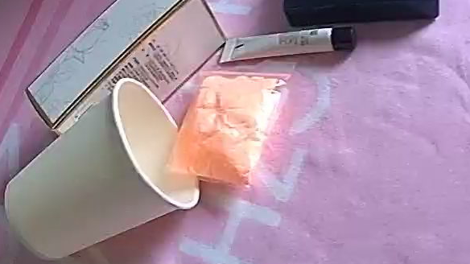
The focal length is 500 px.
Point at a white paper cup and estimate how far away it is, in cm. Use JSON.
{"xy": [99, 180], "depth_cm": 20.0}
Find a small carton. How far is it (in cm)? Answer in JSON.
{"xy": [157, 35], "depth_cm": 24.9}
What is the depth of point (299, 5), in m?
0.266
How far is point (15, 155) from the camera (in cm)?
30.5
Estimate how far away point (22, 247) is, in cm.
27.1
